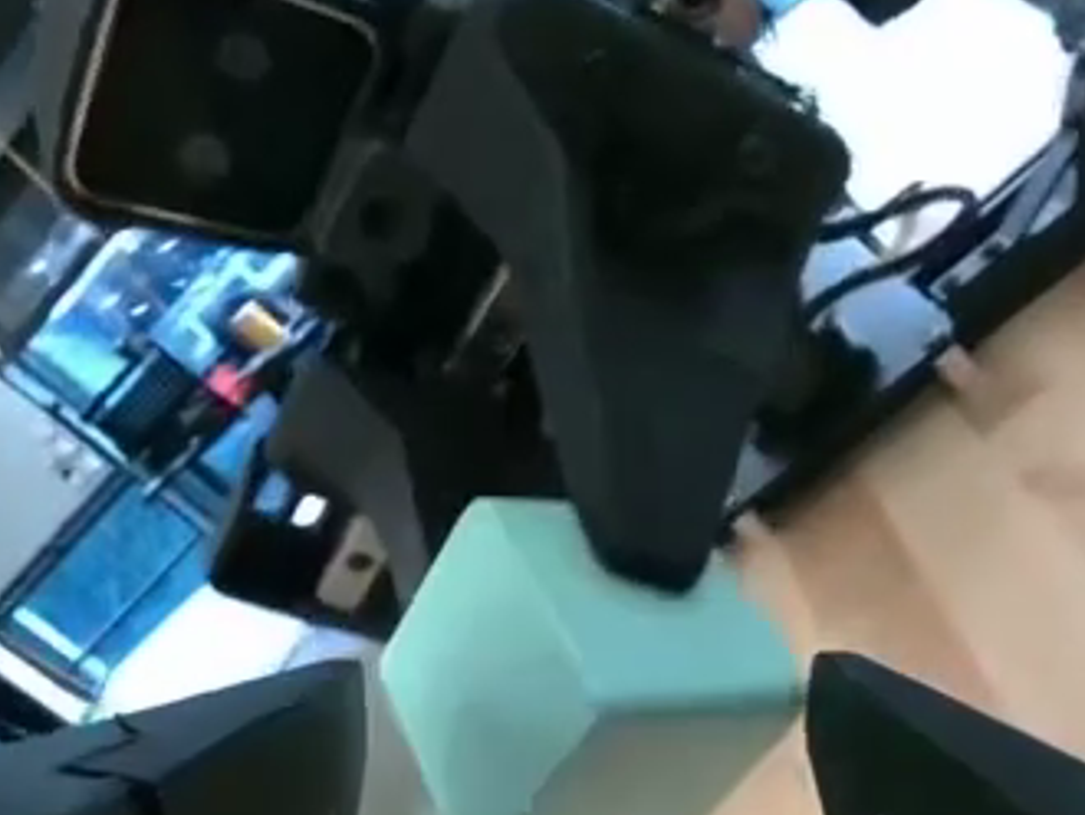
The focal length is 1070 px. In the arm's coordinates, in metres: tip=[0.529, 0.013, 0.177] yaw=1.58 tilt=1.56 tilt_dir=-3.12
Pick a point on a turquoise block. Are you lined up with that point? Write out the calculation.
Turquoise block: at (570, 691)
Spot straight below the gripper: (582, 705)
Error right in the picture ≈ 0.004 m
Error up in the picture ≈ -0.010 m
Picture right, in the arm's axes = (cos(yaw), sin(yaw)) = (cos(1.58), sin(1.58)) = (-0.009, 1.000)
Picture up, in the arm's axes = (-sin(yaw), cos(yaw)) = (-1.000, -0.009)
Move = error right · picture right + error up · picture up = 0.004 · (-0.009, 1.000) + (-0.010) · (-1.000, -0.009) = (0.010, 0.004) m
New position = tip + move = (0.529, 0.013) + (0.010, 0.004) = (0.539, 0.017) m
Distance to move = √(0.010² + 0.004²) = 0.011 m
Lined up (within 0.02 m)? 0.011 < 0.02, so yes
